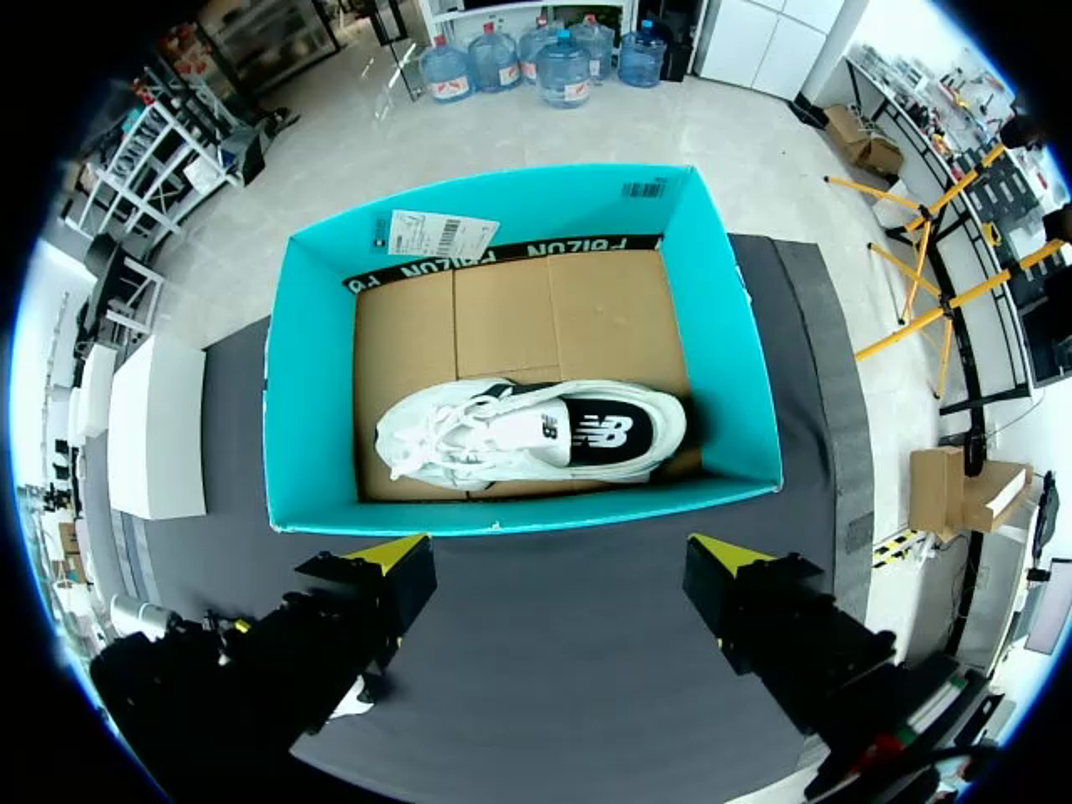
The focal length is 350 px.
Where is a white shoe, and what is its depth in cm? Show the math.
Pixel: (466, 434)
Edge pixels: (530, 386), (530, 479)
Size in pixels = 479 − 386 = 93 px
Physical size ≈ 7.7 cm
Depth = focal length × physical size / size in pixels = 350 × 7.7 / 93 = 29.0 cm
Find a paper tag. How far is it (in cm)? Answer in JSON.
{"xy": [419, 233], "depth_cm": 30.5}
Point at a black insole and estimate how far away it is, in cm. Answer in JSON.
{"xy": [612, 431], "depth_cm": 31.8}
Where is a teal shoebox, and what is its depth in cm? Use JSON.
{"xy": [572, 208], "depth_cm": 30.6}
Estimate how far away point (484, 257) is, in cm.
37.4
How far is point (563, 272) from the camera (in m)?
0.391
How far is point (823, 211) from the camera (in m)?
1.287
